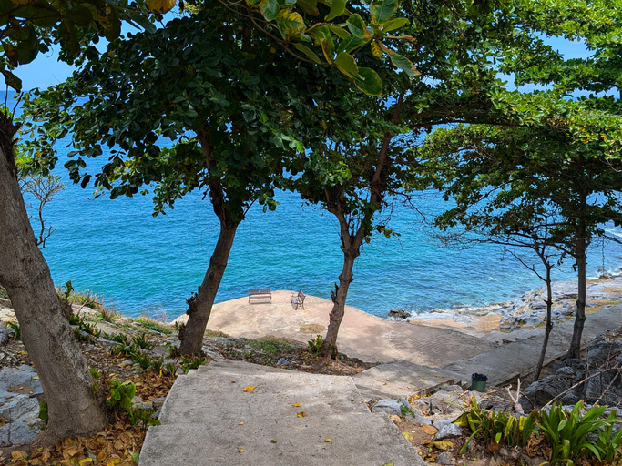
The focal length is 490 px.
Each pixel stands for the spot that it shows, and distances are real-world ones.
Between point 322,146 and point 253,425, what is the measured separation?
334cm

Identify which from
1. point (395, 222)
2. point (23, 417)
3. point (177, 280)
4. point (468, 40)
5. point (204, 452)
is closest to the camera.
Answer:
point (204, 452)

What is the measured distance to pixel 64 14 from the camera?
90.7 inches

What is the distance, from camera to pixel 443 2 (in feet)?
20.5

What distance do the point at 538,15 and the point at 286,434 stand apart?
8.41m

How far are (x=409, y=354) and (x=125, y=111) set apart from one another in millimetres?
11578

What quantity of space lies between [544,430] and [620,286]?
23.7m

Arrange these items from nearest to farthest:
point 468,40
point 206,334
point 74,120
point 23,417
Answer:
point 23,417
point 74,120
point 468,40
point 206,334

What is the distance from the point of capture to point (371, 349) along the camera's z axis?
14.4m

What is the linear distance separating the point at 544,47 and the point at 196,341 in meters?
8.80

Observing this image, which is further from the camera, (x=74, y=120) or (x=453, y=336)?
(x=453, y=336)

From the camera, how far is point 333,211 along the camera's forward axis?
8.72 meters

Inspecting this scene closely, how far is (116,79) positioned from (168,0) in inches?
99.0

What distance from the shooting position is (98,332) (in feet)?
23.5

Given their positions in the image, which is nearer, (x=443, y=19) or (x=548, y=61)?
(x=443, y=19)

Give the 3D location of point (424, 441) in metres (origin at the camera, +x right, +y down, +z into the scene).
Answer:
(0.83, 1.53, 3.58)

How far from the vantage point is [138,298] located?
2701 centimetres

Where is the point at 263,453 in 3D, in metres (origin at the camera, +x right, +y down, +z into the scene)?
(-0.30, 1.40, 3.09)

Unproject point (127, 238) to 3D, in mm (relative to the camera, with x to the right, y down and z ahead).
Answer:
(-15266, 417, 40027)

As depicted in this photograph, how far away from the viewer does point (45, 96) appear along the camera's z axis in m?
5.60

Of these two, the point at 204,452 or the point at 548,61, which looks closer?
the point at 204,452

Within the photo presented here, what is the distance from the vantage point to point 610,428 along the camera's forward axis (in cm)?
313

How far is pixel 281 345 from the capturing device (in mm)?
11557
